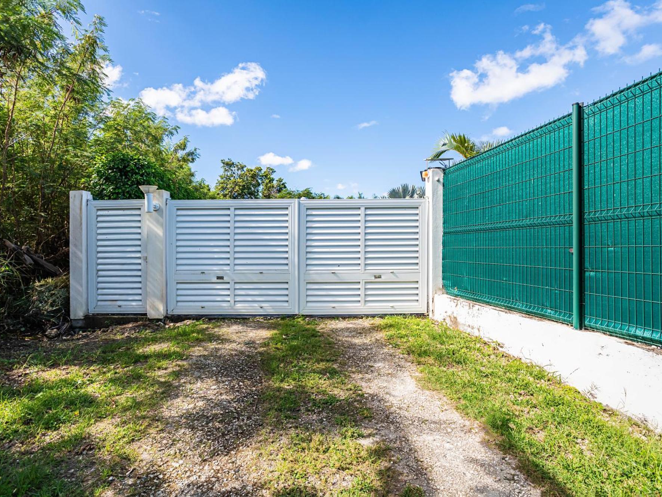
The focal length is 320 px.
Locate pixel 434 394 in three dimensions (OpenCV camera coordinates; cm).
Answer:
(86, 121, 270)

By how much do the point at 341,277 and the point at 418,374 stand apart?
7.24 ft

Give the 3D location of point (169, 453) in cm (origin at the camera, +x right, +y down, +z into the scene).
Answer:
(-96, 122, 190)

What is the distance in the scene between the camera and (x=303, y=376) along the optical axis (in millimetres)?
3011

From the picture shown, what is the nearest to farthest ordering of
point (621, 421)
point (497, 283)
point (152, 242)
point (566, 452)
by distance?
1. point (566, 452)
2. point (621, 421)
3. point (497, 283)
4. point (152, 242)

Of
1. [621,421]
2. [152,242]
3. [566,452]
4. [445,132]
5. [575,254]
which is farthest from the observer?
[445,132]

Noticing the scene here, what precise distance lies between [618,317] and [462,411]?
53.5 inches

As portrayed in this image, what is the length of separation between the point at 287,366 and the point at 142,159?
4.54 m

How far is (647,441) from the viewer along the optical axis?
1962 millimetres

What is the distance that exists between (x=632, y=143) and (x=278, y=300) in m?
4.32

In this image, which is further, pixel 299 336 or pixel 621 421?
pixel 299 336

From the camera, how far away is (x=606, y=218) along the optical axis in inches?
99.7

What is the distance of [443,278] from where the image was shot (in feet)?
16.5

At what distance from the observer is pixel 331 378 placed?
2973 mm

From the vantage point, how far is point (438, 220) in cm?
506

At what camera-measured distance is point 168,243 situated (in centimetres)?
489

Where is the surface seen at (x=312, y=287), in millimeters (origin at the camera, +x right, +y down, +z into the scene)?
(-297, 612, 5093)

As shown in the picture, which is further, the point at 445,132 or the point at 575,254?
the point at 445,132

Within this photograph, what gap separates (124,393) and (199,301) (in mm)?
2334

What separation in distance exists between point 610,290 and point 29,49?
7.10m

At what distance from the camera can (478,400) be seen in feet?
8.24

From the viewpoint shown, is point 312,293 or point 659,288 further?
point 312,293

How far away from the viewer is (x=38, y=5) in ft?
15.4
